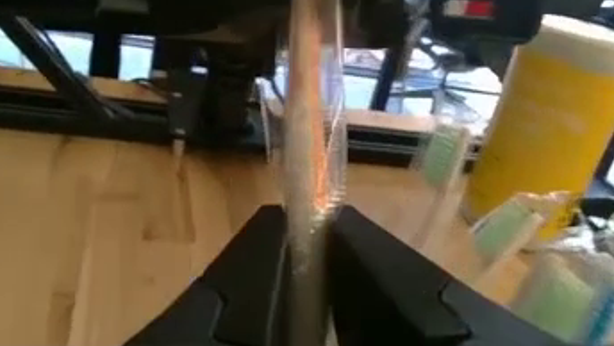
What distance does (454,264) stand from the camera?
1.778 feet

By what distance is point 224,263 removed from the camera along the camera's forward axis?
80mm

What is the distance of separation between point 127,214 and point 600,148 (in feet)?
1.431

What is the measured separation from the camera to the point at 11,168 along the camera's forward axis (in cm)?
50.2

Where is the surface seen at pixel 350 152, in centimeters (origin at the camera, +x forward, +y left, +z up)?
(68.6, -5.0, 2.5)

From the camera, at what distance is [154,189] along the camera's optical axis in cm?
53.2

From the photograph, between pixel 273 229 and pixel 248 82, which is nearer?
pixel 273 229

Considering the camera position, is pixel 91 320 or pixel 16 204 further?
pixel 16 204

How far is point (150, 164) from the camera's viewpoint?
0.571 meters

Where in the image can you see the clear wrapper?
[313,207]

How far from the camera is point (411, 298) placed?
7.1cm

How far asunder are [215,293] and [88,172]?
49.8 centimetres

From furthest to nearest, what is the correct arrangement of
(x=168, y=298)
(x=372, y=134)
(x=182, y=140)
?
(x=372, y=134) → (x=182, y=140) → (x=168, y=298)

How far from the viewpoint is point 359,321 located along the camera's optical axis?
83mm

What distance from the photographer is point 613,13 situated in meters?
2.671

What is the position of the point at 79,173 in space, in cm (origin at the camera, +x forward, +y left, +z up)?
(52.2, 21.3, -0.1)

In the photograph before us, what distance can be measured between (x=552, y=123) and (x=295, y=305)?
19.87 inches
